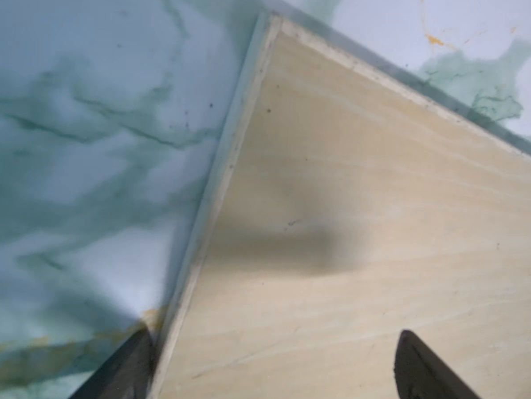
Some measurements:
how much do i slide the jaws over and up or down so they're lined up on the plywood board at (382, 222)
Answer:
Slide 44 mm to the right and 22 mm up.
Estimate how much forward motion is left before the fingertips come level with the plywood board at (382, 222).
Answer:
Around 33 mm forward.
